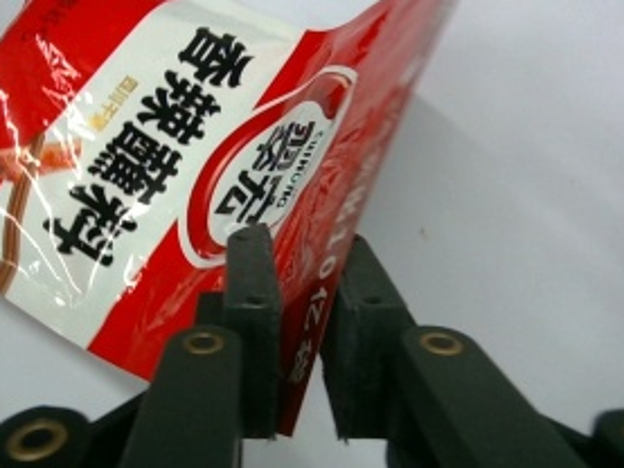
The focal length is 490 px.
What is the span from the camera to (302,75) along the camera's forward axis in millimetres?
192

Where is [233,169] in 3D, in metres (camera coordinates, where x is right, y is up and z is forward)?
(-0.029, 0.023, 0.175)

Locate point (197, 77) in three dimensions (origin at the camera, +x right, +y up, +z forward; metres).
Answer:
(-0.045, 0.062, 0.188)

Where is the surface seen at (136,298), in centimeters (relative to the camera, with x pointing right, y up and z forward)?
(-5.7, -2.1, 15.3)

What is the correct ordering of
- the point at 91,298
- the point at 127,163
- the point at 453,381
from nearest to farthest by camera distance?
the point at 453,381 → the point at 91,298 → the point at 127,163

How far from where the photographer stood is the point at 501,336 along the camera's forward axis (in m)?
0.166

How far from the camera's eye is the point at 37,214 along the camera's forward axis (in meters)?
0.156

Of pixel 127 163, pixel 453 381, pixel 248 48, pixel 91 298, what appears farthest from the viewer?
pixel 248 48

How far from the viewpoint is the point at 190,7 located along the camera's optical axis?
20.3 centimetres

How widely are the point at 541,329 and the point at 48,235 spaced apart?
0.165 metres

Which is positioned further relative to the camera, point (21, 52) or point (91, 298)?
point (21, 52)

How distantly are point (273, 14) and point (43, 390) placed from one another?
0.175 m

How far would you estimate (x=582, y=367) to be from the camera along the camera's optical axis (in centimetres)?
16.4

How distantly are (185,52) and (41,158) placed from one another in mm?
70

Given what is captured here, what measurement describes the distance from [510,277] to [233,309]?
0.126 meters

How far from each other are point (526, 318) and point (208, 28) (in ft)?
0.529

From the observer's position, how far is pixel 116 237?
0.160 metres

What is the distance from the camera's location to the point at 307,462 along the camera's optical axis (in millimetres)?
147

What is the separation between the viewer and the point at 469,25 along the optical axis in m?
0.215

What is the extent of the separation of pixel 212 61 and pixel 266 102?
1.12 inches

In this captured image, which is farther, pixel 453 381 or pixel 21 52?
pixel 21 52

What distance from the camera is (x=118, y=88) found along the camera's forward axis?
17.8 cm

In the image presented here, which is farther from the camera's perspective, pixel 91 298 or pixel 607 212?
pixel 607 212
